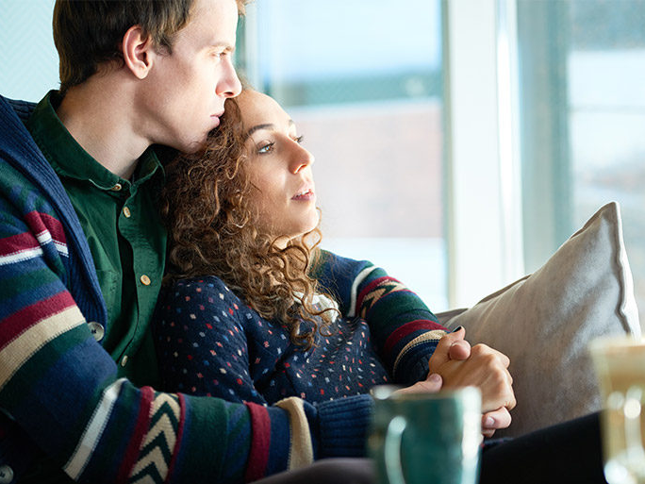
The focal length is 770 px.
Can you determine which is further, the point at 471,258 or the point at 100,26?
the point at 471,258

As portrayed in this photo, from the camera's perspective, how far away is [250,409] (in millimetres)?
1076

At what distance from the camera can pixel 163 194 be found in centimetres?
151

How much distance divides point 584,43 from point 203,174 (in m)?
1.76

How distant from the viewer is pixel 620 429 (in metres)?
0.59

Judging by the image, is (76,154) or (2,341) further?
(76,154)

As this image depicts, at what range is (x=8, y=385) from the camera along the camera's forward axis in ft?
3.34

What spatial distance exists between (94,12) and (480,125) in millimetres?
1777

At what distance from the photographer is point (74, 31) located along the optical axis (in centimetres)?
137

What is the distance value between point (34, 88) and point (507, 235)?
1.69 m

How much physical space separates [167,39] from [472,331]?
780mm

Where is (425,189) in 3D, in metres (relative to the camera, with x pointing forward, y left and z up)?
(2.99, -0.40, 0.20)

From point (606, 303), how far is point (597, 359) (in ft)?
2.33

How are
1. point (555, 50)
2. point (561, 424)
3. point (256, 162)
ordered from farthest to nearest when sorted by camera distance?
point (555, 50)
point (256, 162)
point (561, 424)

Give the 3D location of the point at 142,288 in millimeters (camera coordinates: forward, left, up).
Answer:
(1314, 306, -79)

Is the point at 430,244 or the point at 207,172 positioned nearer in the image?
the point at 207,172

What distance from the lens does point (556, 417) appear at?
124 cm

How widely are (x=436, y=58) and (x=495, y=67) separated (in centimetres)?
25

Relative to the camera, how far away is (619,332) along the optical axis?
1.28m

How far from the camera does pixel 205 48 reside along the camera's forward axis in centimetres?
141

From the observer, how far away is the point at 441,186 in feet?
9.71

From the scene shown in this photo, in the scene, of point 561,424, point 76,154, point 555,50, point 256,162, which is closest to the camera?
point 561,424

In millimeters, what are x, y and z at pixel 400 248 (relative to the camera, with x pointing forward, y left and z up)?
(3050, -307, -26)
